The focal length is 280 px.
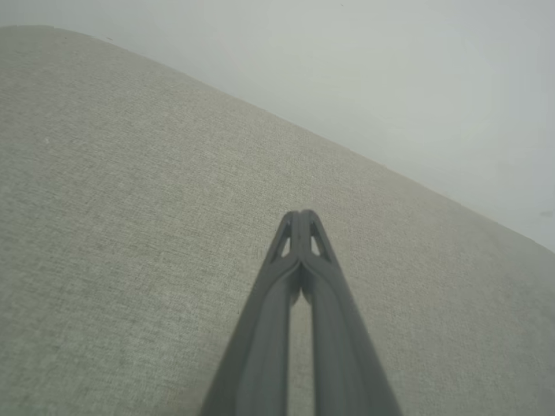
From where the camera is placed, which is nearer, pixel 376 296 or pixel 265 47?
pixel 376 296

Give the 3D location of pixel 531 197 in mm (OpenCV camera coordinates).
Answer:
(651, -26, 648)

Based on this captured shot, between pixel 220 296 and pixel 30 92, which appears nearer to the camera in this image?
pixel 220 296

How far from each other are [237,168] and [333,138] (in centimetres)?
40.1

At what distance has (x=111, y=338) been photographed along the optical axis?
0.16m

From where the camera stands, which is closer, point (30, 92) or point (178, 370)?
point (178, 370)

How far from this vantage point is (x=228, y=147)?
322 mm

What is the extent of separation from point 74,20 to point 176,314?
26.99 inches

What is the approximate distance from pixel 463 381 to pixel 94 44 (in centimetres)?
57.2

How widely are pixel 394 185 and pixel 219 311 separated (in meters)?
0.33

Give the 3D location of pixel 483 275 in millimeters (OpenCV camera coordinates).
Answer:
(260, 86, 332)

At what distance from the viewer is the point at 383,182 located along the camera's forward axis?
41.0 cm

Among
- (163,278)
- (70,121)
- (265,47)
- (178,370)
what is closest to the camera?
(178,370)

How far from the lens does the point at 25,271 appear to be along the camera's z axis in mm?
169

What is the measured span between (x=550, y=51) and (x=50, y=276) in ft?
2.57

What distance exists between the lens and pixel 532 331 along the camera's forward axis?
293 mm

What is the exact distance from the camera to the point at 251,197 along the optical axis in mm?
276

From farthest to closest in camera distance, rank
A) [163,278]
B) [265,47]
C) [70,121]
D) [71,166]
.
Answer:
[265,47] > [70,121] > [71,166] > [163,278]

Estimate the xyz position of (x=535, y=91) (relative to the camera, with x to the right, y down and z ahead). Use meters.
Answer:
(0.526, -0.240, 0.502)

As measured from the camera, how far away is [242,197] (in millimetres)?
271

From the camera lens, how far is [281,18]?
51.0 centimetres

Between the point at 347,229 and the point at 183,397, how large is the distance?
20.0cm

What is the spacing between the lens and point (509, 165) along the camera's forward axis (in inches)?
23.90
